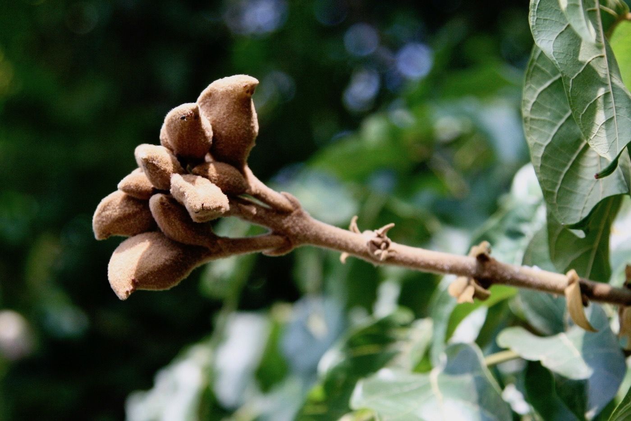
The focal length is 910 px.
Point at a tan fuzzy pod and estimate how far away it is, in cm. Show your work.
Pixel: (151, 263)
Edge pixels: (107, 273), (209, 251)
Apparent size = sqrt((209 - 107)**2 + (273 - 251)**2) = 104 px
True size ~ 2.0 cm
Depth = focal length * true size / apparent size = 910 * 2.0 / 104 = 17.5 cm
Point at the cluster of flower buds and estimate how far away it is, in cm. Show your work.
Pixel: (181, 188)
Edge pixels: (116, 294), (247, 77)
Apparent size = sqrt((247 - 116)**2 + (294 - 77)**2) = 253 px
True size ~ 5.0 cm
Depth = focal length * true size / apparent size = 910 * 5.0 / 253 = 18.0 cm
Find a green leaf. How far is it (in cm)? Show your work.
Pixel: (586, 246)
Edge pixels: (561, 271), (621, 196)
Apparent size = sqrt((621 - 561)**2 + (271 - 196)**2) = 96 px
True size ~ 2.2 cm
Depth = focal length * true size / apparent size = 910 * 2.2 / 96 = 20.9 cm
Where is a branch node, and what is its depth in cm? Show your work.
Pixel: (471, 283)
Edge pixels: (460, 303), (486, 241)
Apparent size = sqrt((486 - 460)**2 + (303 - 241)**2) = 67 px
True size ~ 1.4 cm
Depth = focal length * true size / apparent size = 910 * 1.4 / 67 = 19.0 cm
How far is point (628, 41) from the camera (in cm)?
20.1
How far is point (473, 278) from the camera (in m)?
0.192
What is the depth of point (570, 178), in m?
0.193
